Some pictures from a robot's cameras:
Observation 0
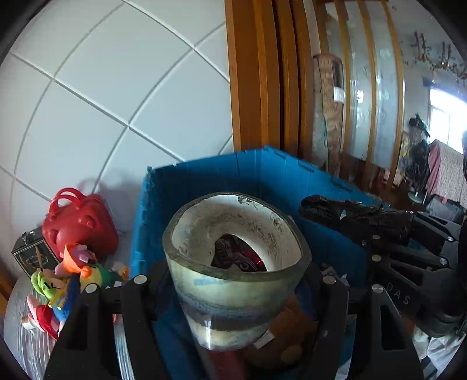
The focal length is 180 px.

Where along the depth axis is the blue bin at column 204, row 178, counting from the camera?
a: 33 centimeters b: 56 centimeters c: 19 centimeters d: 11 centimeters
b
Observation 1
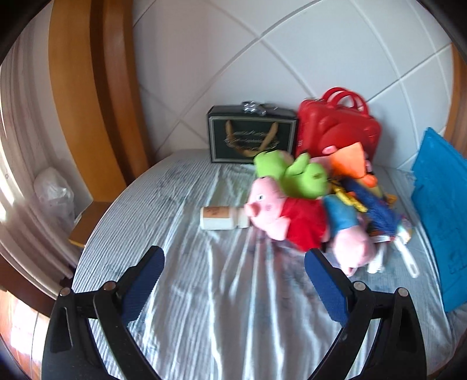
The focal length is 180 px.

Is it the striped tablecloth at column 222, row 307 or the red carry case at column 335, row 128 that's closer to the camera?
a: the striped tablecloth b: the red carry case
a
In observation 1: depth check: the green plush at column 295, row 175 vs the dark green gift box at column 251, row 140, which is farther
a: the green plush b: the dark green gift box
b
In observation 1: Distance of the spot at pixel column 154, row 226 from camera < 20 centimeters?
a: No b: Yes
a
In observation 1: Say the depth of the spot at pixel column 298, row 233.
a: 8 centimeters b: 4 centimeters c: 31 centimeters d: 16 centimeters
c
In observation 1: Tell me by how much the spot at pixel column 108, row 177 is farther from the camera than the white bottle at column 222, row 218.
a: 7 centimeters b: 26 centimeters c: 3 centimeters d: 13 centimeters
b
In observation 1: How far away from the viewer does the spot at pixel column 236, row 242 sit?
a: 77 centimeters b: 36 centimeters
b
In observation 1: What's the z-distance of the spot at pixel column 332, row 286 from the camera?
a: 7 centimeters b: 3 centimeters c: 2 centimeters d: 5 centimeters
a
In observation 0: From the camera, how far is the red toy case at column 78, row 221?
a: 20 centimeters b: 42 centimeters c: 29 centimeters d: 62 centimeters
b
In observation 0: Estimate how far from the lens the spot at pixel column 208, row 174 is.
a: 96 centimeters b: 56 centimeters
b
